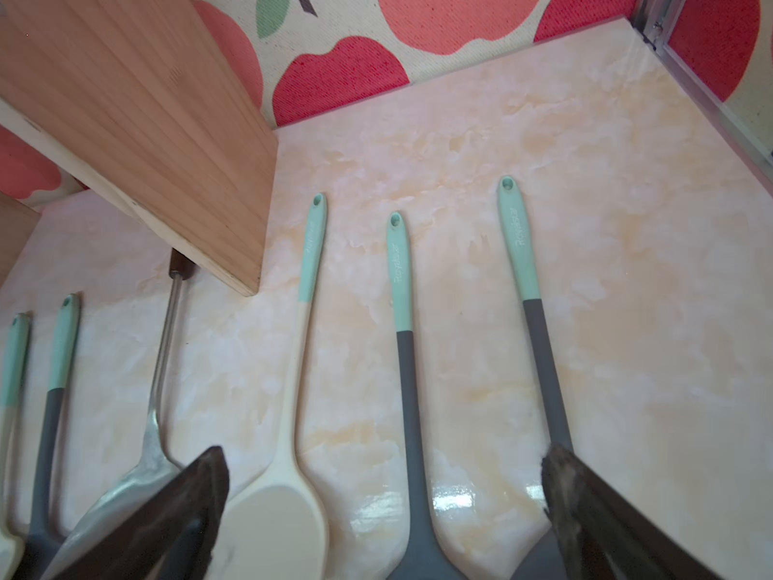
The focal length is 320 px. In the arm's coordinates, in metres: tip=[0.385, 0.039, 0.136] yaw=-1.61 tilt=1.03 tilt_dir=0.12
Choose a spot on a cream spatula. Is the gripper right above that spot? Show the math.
Cream spatula: pixel (276, 513)
Where the gripper would land: (433, 478)
Offset right in the image ≈ -0.101 m
Offset up in the image ≈ -0.018 m
Image right, in the arm's axes = (cos(yaw), sin(yaw)) = (cos(-1.61), sin(-1.61)) = (-0.039, -0.999)
Image up, in the arm's axes = (-sin(yaw), cos(yaw)) = (0.999, -0.039)
Move = offset right × image right + offset up × image up = -0.101 × (-0.039, -0.999) + (-0.018) × (0.999, -0.039) = (-0.014, 0.102) m
Goal = tip + move = (0.385, 0.039) + (-0.014, 0.102) = (0.371, 0.141) m
Length of the move = √((-0.014)² + 0.102²) = 0.103 m
Lined up (within 0.02 m)? 0.103 ≥ 0.02, so no
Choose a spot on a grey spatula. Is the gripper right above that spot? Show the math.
Grey spatula: pixel (407, 401)
Where the gripper would land: (433, 478)
Offset right in the image ≈ -0.014 m
Offset up in the image ≈ 0.040 m
Image right, in the arm's axes = (cos(yaw), sin(yaw)) = (cos(-1.61), sin(-1.61)) = (-0.039, -0.999)
Image up, in the arm's axes = (-sin(yaw), cos(yaw)) = (0.999, -0.039)
Move = offset right × image right + offset up × image up = -0.014 × (-0.039, -0.999) + 0.040 × (0.999, -0.039) = (0.041, 0.012) m
Goal = tip + move = (0.385, 0.039) + (0.041, 0.012) = (0.426, 0.051) m
Length of the move = √(0.041² + 0.012²) = 0.043 m
Lined up (within 0.02 m)? 0.043 ≥ 0.02, so no
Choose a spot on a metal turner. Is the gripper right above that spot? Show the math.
Metal turner: pixel (156, 442)
Where the gripper would land: (433, 478)
Offset right in the image ≈ -0.217 m
Offset up in the image ≈ 0.023 m
Image right, in the arm's axes = (cos(yaw), sin(yaw)) = (cos(-1.61), sin(-1.61)) = (-0.039, -0.999)
Image up, in the arm's axes = (-sin(yaw), cos(yaw)) = (0.999, -0.039)
Move = offset right × image right + offset up × image up = -0.217 × (-0.039, -0.999) + 0.023 × (0.999, -0.039) = (0.031, 0.216) m
Goal = tip + move = (0.385, 0.039) + (0.031, 0.216) = (0.416, 0.255) m
Length of the move = √(0.031² + 0.216²) = 0.218 m
Lined up (within 0.02 m)? 0.218 ≥ 0.02, so no
